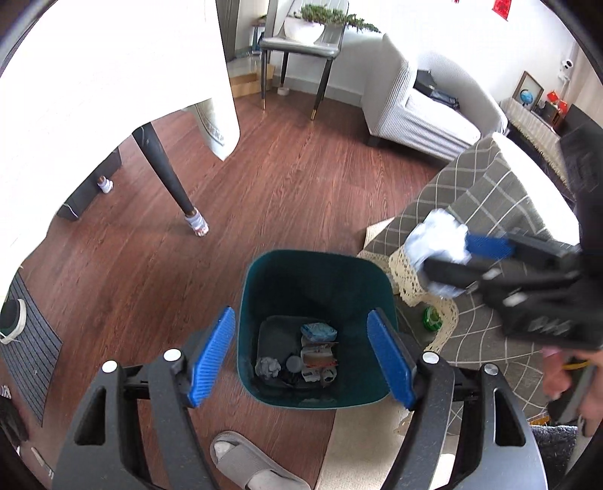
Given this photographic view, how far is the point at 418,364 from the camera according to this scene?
72mm

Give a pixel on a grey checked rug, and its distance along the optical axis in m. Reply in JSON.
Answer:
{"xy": [490, 196], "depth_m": 0.193}

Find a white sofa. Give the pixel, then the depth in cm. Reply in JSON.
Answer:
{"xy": [414, 112], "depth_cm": 81.1}

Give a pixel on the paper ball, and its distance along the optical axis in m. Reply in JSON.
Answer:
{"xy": [437, 235], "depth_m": 0.136}

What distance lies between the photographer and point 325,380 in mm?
470

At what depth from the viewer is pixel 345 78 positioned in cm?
124.4

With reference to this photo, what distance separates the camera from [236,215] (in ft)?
2.36

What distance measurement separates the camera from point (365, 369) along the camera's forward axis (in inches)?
14.43

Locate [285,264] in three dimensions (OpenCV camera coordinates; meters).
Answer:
(-0.022, 0.022, 0.370)

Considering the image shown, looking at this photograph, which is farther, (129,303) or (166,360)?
(129,303)

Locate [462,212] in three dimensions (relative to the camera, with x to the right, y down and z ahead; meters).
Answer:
(0.200, -0.045, 0.230)

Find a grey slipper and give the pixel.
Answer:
(248,463)

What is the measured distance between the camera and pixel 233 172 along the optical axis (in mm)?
825

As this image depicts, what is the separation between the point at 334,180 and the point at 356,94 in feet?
3.15

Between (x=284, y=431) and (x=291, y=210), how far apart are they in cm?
65.3

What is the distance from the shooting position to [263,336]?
0.53 meters

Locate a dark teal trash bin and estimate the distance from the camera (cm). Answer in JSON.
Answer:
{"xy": [263, 271], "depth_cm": 36.4}

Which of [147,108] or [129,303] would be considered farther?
[129,303]

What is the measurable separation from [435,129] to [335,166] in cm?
54.2

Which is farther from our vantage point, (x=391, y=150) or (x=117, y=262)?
(x=391, y=150)

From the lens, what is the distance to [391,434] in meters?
0.43

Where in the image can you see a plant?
[301, 41]

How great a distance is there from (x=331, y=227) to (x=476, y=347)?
60.4cm
